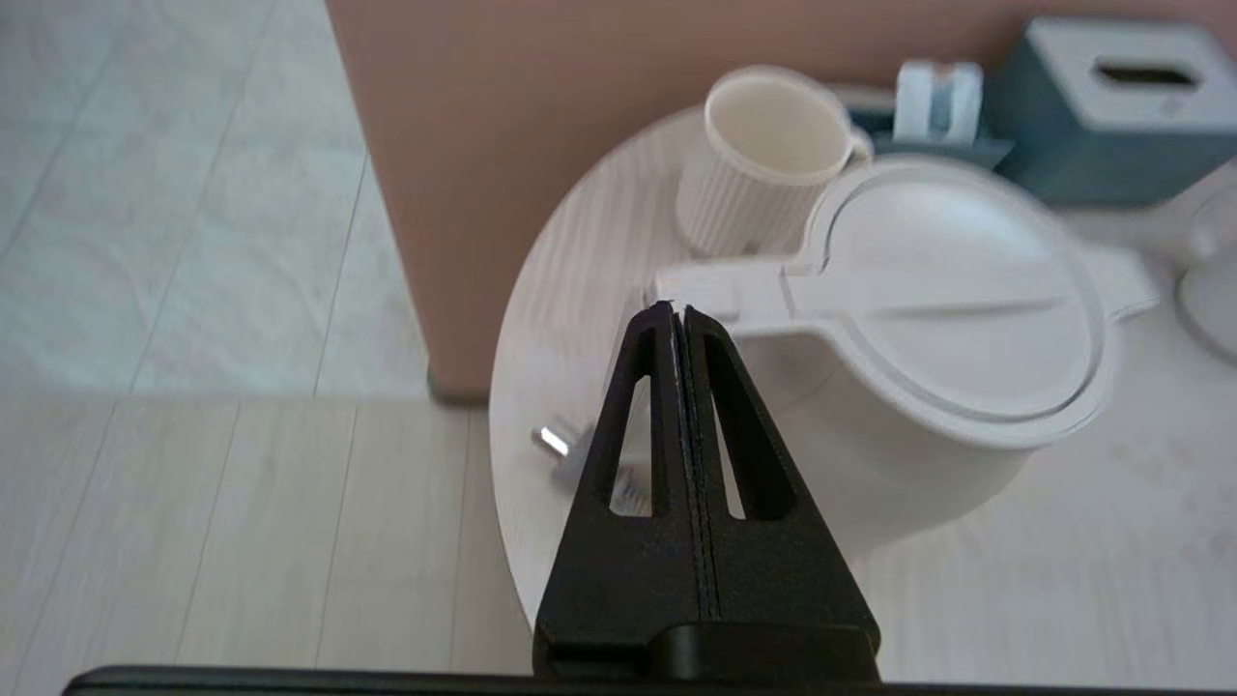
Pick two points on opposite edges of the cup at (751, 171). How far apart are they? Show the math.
Actual span: about 13.0 cm
Opposite edges: (691, 245), (822, 85)
Span in the image = sqrt((822 - 691)^2 + (245 - 85)^2) = 207 px
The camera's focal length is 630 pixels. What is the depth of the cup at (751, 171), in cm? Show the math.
Distance = focal length * actual span / span in the image = 630 * 13.0 / 207 = 39.6 cm
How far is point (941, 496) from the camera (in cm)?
24.4
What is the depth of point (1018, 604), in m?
0.361
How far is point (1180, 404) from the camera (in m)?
0.449
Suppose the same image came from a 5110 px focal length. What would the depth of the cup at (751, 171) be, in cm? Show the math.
Distance = focal length * actual span / span in the image = 5110 * 13.0 / 207 = 320.9 cm
